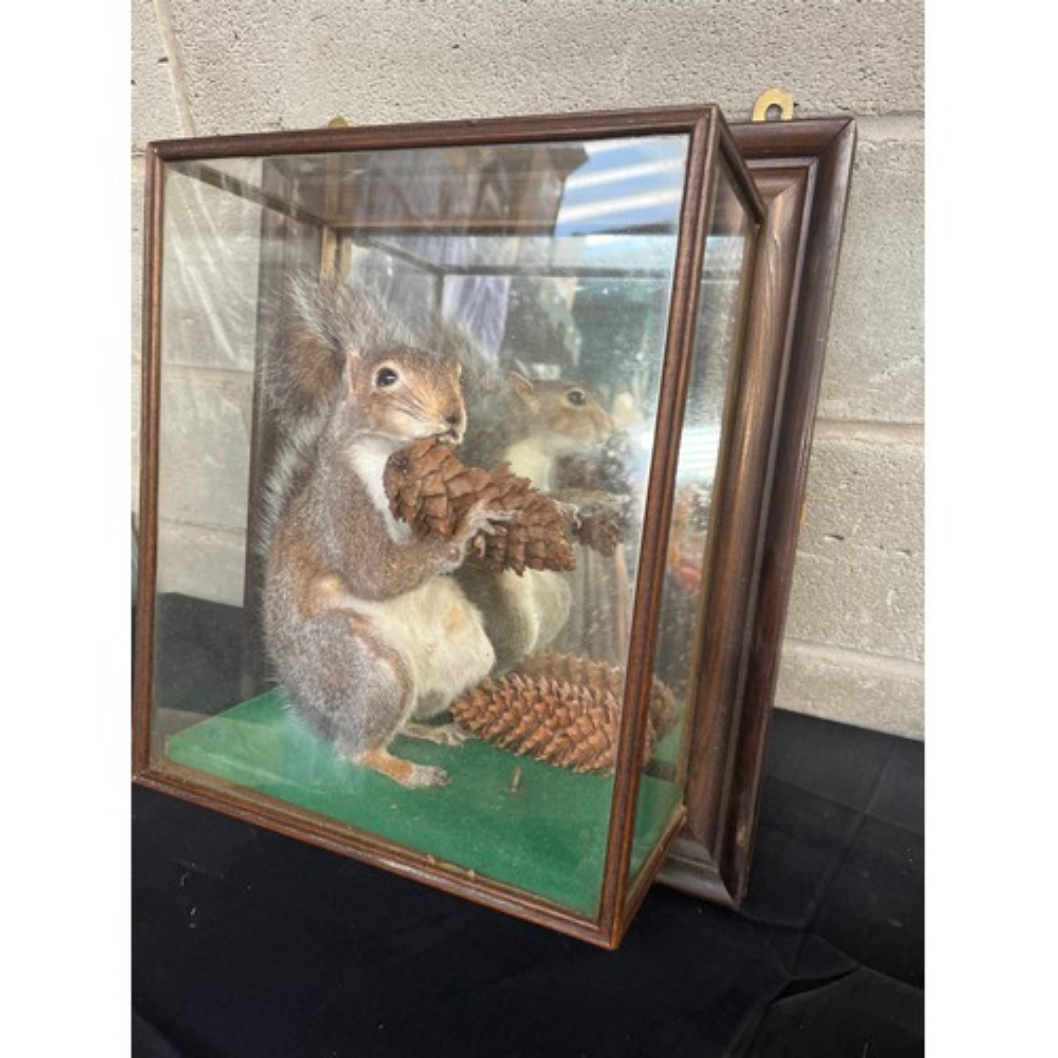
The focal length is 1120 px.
In this photo, of the surface at (354, 53) and the green felt base seen at (439, 817), the more distant one is the surface at (354, 53).
From where the picture was taken, the taxidermy squirrel seen at (348, 538) is about 22.4 inches away.
Ranking the surface at (542, 68) and the surface at (343, 508) by depth, the farther comes out as the surface at (542, 68).
From the lens, the glass panel seen at (352, 530) is about 22.4 inches away.
